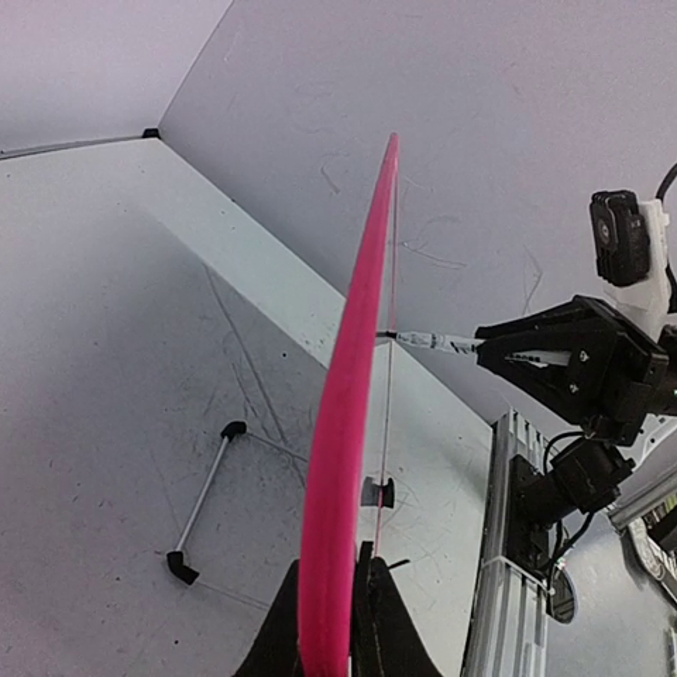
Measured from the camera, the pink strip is 2.2 inches away.
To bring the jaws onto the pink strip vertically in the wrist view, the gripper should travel 1.9 inches up.
